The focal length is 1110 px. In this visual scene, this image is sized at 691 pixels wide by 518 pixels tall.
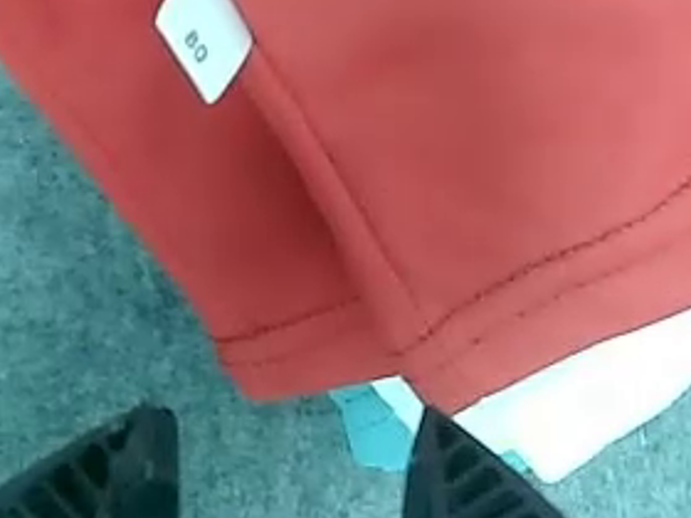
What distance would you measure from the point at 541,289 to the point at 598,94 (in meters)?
0.029

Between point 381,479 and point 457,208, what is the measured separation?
0.350ft

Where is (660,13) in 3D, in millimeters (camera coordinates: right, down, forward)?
(44, -35, 162)

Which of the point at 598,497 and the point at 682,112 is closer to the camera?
the point at 682,112

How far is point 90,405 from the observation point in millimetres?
235

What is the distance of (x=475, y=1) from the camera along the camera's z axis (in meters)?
0.159

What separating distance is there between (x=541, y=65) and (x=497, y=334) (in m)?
0.040

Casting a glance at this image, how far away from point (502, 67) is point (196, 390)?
0.113 metres

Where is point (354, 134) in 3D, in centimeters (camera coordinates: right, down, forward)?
(0.1, -1.8, 16.4)

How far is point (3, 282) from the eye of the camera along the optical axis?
0.228 m

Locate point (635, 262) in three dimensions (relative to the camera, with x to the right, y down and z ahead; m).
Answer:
(0.043, 0.001, 0.169)

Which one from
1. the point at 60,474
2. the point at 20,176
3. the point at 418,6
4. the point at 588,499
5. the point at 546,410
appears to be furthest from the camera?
the point at 588,499

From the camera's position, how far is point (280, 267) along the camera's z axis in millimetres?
193

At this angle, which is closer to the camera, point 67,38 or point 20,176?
point 67,38

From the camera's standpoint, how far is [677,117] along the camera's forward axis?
166mm

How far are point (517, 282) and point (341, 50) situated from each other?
43 mm

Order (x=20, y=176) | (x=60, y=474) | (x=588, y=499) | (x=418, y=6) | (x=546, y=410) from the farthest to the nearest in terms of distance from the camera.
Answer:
1. (x=588, y=499)
2. (x=20, y=176)
3. (x=546, y=410)
4. (x=418, y=6)
5. (x=60, y=474)

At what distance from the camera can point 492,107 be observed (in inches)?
6.41

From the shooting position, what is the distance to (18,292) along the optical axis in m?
0.229

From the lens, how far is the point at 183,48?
14.5cm

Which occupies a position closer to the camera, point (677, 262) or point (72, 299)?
point (677, 262)

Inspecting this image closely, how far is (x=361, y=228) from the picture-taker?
169 mm

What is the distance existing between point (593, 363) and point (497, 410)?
0.017 m
